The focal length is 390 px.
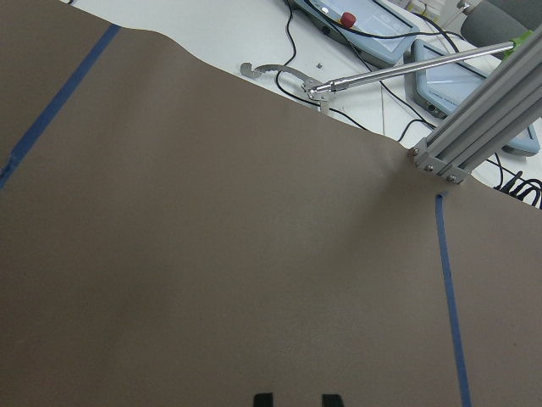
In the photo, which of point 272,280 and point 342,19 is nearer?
point 272,280

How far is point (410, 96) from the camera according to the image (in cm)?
77.9

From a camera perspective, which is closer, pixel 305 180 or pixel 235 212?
pixel 235 212

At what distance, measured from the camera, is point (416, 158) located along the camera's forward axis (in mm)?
471

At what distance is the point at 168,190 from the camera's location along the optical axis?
0.326 metres

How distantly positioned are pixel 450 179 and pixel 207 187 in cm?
30.4

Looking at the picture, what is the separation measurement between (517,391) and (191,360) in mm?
295

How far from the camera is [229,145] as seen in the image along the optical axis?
1.245ft

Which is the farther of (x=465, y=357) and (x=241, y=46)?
(x=241, y=46)

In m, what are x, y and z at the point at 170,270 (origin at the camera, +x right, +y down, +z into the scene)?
(-0.074, 0.047, 0.290)

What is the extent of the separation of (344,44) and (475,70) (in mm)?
337

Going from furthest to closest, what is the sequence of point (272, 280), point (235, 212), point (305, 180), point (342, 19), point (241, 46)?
point (342, 19) → point (241, 46) → point (305, 180) → point (235, 212) → point (272, 280)

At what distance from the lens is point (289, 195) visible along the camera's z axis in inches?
14.74

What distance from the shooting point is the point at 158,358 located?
0.255 metres

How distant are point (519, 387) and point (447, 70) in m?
0.702

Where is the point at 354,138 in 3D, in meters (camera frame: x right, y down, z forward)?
(0.097, -0.078, 0.461)

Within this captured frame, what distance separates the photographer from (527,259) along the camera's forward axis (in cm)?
46.5

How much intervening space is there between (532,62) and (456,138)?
102 millimetres

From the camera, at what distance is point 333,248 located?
36.0 cm

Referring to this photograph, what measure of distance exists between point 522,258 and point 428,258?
0.492 feet

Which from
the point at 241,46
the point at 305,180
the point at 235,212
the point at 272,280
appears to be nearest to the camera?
the point at 272,280

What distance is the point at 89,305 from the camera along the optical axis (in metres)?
0.256

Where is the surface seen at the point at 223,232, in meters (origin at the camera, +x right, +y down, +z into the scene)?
(-0.039, 0.022, 0.325)
